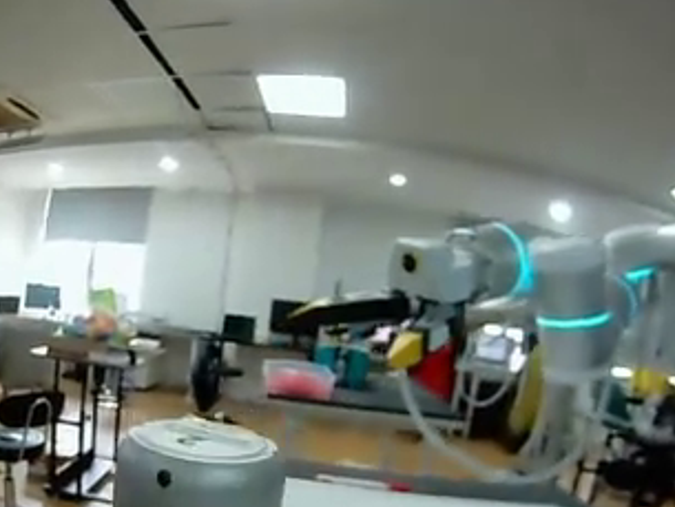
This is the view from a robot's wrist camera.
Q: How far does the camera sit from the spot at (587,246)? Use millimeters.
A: about 526 mm
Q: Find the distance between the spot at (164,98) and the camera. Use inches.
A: about 134.0 in
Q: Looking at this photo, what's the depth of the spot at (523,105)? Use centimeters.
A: about 303.7 cm
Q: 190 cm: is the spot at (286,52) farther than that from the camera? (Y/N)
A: Y
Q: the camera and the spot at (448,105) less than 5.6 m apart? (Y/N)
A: Y
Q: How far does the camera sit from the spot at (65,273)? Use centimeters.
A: about 458.9 cm
